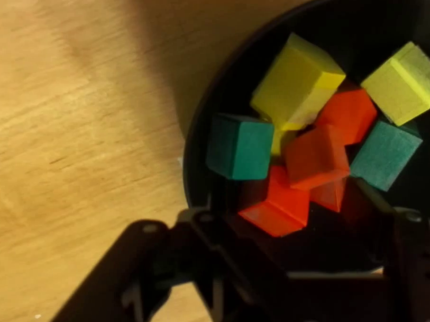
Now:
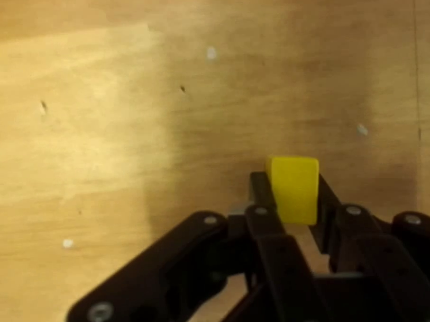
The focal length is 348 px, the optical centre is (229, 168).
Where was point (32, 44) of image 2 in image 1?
out of view
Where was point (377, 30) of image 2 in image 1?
out of view
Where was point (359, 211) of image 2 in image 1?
on the gripper
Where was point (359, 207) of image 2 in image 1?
on the gripper
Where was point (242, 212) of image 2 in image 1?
on the gripper
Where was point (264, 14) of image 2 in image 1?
out of view
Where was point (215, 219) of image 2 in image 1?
on the gripper
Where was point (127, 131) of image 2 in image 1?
out of view
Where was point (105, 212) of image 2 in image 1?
out of view
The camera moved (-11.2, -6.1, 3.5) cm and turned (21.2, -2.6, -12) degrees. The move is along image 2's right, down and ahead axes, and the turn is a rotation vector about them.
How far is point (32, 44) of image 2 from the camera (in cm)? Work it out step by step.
In image 1: out of view, so can't triangulate
Depth by eye ≈ 16.1 cm
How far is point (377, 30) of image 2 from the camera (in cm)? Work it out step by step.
In image 1: out of view, so can't triangulate
Depth by eye ≈ 16.4 cm
